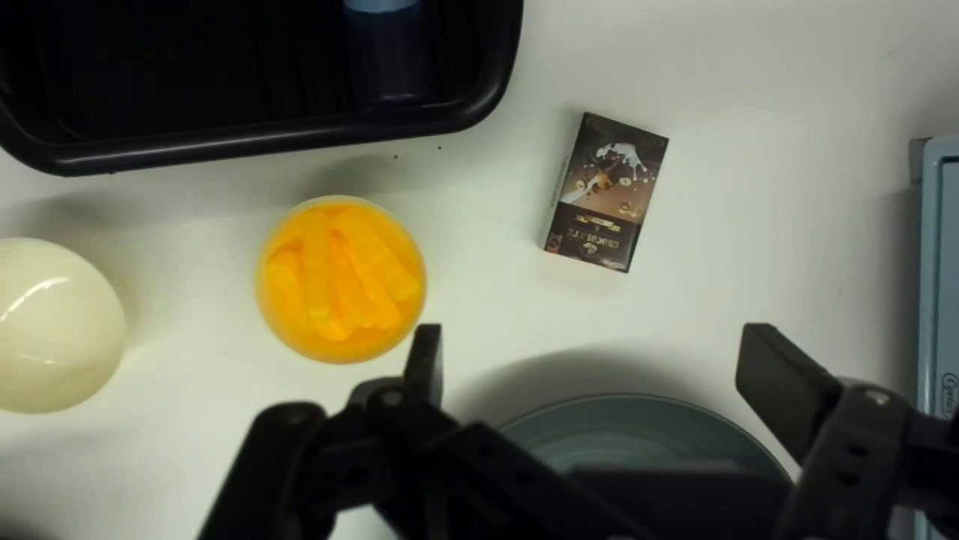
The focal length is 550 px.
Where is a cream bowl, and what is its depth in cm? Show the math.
Pixel: (52, 331)
Edge pixels: (64, 247), (64, 409)
Size in the image = 409 - 247 = 162 px
Actual size ~ 7.8 cm
Distance from the camera = focal length * actual size / size in the image = 550 * 7.8 / 162 = 26.5 cm
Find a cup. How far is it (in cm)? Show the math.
Pixel: (341, 280)
Edge pixels: (286, 345), (394, 219)
Size in the image = sqrt((394 - 286)**2 + (345 - 219)**2) = 166 px
Actual size ~ 7.7 cm
Distance from the camera = focal length * actual size / size in the image = 550 * 7.7 / 166 = 25.5 cm
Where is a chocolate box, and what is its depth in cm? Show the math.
Pixel: (607, 196)
Edge pixels: (582, 260), (625, 124)
Size in the image = sqrt((625 - 582)**2 + (260 - 124)**2) = 143 px
Actual size ~ 7.5 cm
Distance from the camera = focal length * actual size / size in the image = 550 * 7.5 / 143 = 28.8 cm
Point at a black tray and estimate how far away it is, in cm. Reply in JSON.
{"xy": [300, 127], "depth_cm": 25.2}
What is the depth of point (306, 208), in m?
0.249
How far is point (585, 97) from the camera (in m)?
0.301
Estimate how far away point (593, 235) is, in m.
0.297
